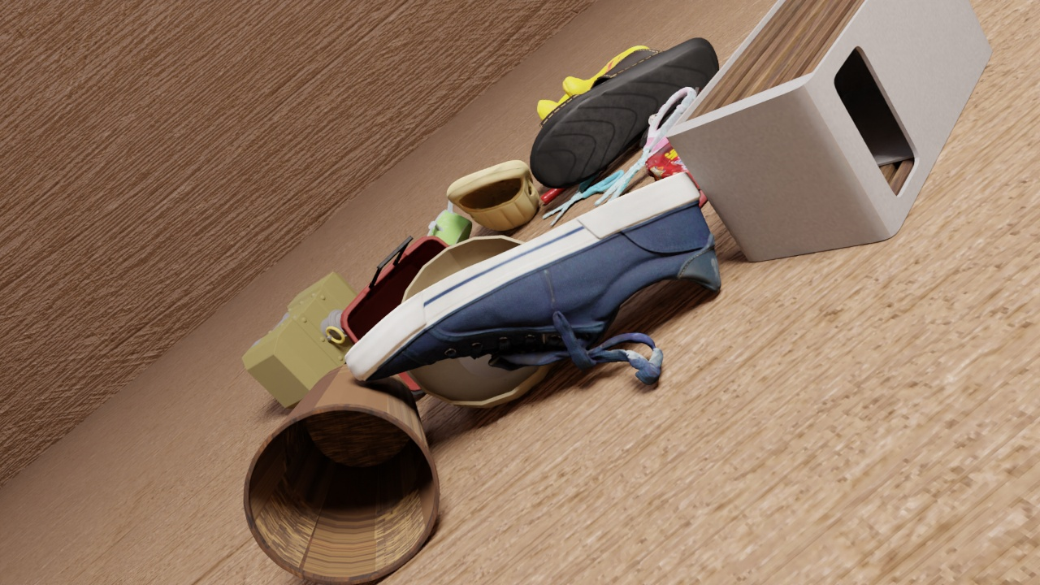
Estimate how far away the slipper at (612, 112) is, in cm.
93.1
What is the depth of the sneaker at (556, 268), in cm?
55.7
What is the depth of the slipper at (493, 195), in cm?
102.6
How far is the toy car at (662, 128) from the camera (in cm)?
87.4
